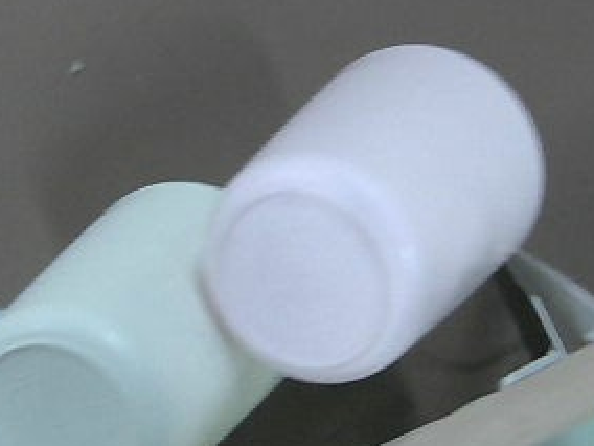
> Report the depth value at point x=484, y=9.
14.7in.
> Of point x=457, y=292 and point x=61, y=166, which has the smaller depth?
Point x=457, y=292.
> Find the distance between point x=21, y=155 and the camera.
15.1in.
